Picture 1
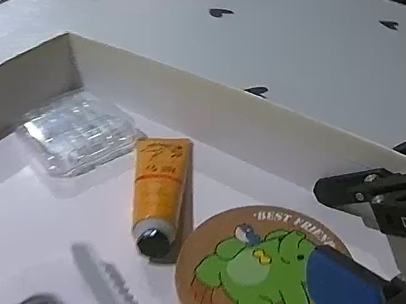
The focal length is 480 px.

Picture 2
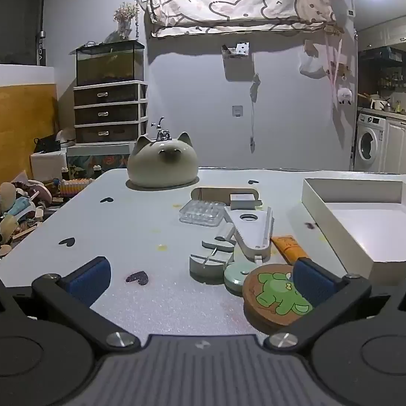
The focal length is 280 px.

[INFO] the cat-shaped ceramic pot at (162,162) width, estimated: 4 in
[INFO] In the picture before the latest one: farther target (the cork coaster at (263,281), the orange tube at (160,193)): the orange tube
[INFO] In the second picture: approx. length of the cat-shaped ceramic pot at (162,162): 7 in
